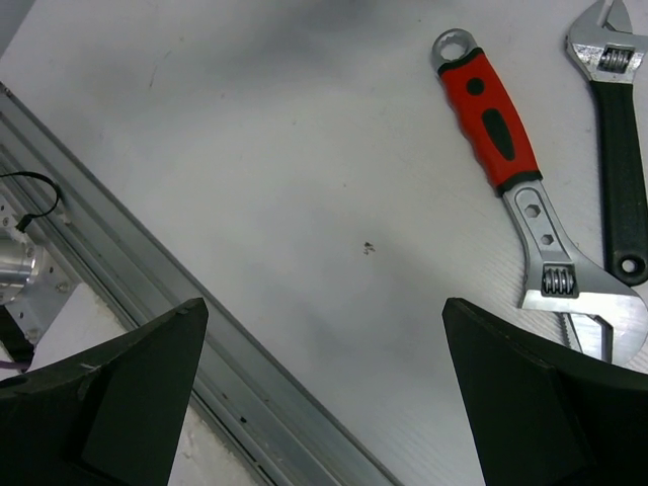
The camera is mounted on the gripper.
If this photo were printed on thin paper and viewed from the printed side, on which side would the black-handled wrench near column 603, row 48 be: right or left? right
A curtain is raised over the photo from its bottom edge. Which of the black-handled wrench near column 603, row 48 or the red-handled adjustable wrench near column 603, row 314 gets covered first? the red-handled adjustable wrench
